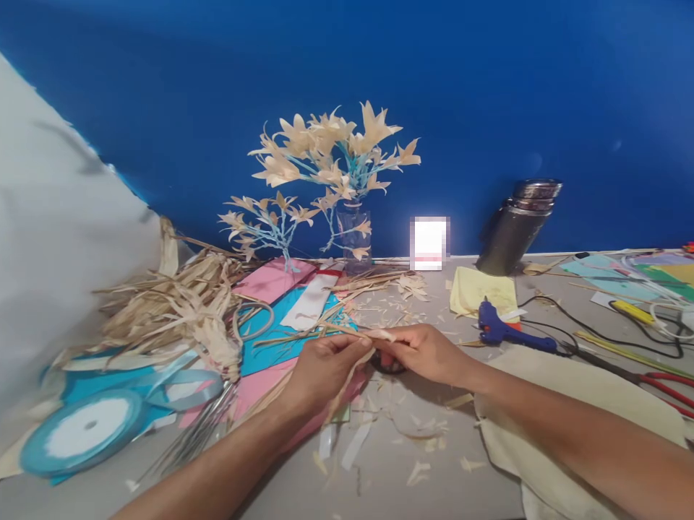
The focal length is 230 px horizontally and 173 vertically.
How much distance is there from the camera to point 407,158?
316 millimetres

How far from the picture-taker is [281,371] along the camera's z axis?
346 millimetres

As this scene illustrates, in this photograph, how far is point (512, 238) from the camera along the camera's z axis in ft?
1.33

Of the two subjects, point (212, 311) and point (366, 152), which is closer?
point (366, 152)

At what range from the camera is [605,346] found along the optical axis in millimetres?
308

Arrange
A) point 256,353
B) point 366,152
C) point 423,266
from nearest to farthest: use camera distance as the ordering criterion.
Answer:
point 366,152 < point 256,353 < point 423,266

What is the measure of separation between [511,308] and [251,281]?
51.0 centimetres

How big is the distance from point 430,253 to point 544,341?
29.3cm

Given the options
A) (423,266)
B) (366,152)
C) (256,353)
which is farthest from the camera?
(423,266)

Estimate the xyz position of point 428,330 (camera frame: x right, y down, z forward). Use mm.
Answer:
(99, 114, 265)

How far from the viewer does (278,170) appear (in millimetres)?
273

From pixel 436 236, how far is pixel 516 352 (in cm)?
32.5

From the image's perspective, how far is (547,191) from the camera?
0.32 m

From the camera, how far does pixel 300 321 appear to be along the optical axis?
1.358 feet

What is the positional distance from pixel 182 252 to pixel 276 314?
30.6cm

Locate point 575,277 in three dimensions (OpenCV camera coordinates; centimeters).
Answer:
(53.0, 5.6, 45.0)

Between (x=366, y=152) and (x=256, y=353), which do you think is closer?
(x=366, y=152)

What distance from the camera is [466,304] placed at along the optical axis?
413mm

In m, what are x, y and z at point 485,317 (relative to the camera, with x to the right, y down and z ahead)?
(0.245, 0.137, 0.371)

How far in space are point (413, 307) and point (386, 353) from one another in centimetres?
15.5

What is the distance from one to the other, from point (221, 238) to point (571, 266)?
806mm

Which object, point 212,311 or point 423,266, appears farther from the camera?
point 423,266

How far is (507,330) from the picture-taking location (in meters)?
0.34
